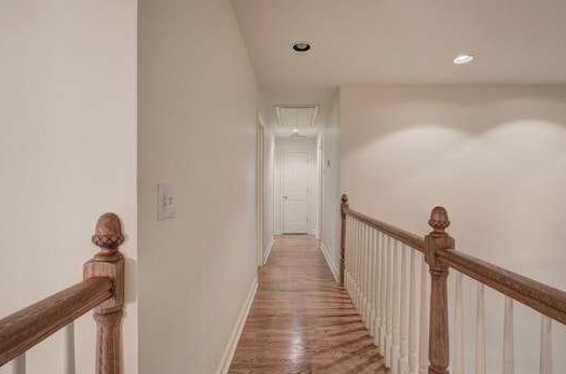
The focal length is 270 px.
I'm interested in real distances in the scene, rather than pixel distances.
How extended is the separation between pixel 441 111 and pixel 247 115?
234cm

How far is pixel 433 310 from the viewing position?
113 centimetres

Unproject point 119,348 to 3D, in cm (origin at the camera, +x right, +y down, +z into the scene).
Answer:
(-44, 43, 74)

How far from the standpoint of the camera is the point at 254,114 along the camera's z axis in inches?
120

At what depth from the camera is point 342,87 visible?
3307mm

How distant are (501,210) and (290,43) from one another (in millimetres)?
3081

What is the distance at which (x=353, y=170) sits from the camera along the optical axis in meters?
3.25

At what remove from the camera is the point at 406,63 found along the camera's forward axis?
2.70 metres

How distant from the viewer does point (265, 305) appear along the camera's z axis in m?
2.60

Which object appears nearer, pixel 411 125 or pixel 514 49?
pixel 514 49

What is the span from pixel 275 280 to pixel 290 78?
7.79 feet

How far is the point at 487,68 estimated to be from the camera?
2.80 m

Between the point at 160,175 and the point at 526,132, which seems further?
the point at 526,132

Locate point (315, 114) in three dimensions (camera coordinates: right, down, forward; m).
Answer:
(0.55, -1.20, 4.58)

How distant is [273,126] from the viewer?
5.31m

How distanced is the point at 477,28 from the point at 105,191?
2705mm

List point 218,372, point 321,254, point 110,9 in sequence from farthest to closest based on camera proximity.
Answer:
point 321,254
point 218,372
point 110,9

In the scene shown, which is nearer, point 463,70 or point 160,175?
point 160,175

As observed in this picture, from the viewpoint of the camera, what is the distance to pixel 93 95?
0.75m

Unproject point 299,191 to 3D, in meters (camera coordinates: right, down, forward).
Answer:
(0.41, 0.11, 6.73)

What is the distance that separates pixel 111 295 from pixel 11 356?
9.0 inches

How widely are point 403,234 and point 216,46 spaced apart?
1.44 m

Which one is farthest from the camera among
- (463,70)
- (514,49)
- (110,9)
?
(463,70)
